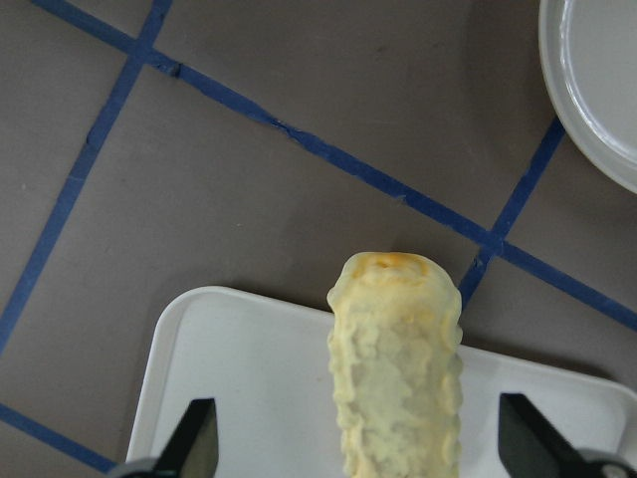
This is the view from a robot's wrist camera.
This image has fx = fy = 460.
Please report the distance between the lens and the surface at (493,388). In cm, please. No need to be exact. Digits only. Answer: 28
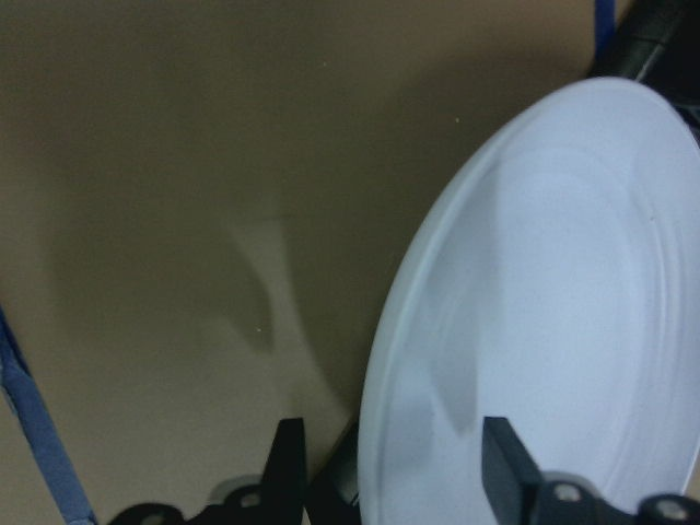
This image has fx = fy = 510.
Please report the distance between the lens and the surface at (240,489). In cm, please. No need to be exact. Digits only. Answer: 12
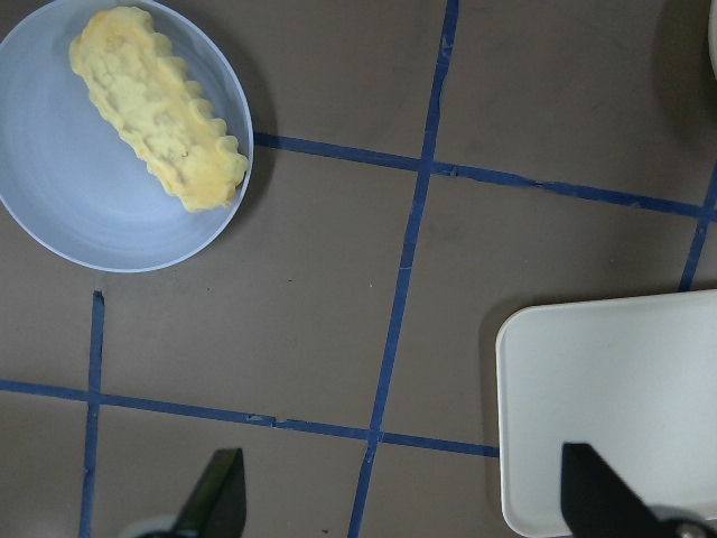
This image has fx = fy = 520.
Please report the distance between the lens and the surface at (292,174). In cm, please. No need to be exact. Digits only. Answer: 41
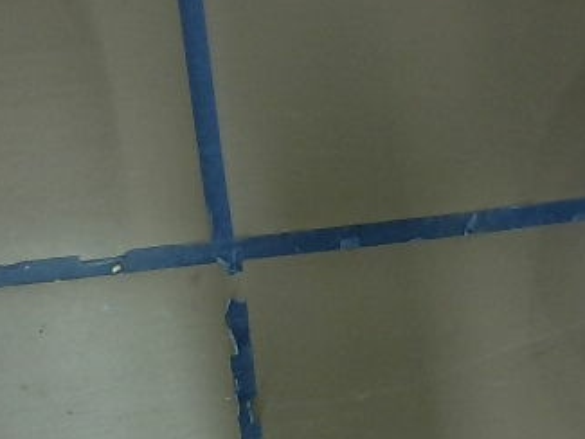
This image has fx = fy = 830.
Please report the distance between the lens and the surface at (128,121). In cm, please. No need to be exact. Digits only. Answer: 35
